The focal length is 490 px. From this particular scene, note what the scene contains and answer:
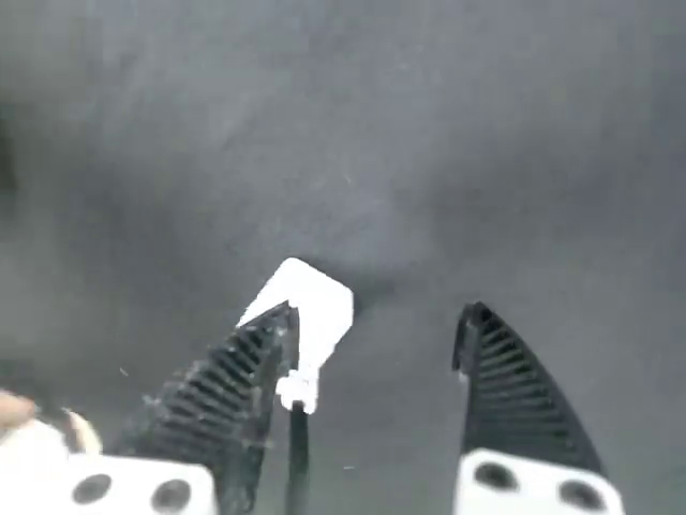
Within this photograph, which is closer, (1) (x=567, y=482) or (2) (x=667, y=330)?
(1) (x=567, y=482)

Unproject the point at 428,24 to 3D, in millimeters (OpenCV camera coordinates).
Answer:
(27, -67, 144)

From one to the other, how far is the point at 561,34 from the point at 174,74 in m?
0.118

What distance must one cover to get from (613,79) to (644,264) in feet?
0.232

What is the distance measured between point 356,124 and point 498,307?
9.1 cm

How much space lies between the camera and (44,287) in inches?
7.85

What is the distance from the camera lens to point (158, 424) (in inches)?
3.43

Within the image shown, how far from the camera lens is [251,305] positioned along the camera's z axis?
0.198 metres

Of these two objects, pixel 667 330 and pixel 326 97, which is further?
pixel 667 330

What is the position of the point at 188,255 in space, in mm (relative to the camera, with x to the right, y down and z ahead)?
(-58, 2, 188)

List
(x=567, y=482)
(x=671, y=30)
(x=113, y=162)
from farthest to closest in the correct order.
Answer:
(x=113, y=162)
(x=671, y=30)
(x=567, y=482)

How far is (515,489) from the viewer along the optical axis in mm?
73

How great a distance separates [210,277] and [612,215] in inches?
5.89

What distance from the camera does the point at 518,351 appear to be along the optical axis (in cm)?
10.7

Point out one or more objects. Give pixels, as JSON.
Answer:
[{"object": "white corded block", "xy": [307, 305]}]

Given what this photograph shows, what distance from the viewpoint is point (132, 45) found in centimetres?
15.1

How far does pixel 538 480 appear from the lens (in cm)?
7.4

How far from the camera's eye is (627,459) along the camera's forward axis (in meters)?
0.231
